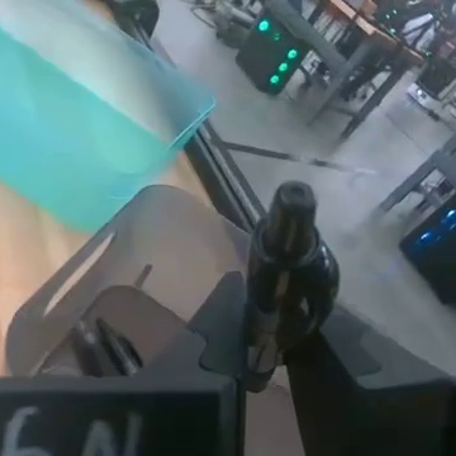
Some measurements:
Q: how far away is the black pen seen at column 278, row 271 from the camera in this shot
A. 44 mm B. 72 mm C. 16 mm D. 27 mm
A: B
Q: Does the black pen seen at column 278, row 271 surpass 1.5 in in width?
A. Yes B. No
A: B
